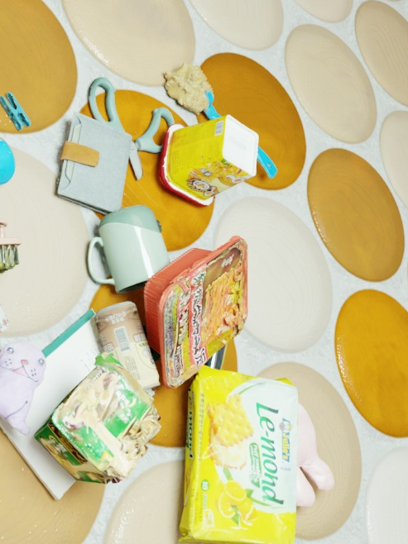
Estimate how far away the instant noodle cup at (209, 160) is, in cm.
116.1
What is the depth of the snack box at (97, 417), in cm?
90.0
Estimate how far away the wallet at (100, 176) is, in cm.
108.5
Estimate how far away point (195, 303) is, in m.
0.979
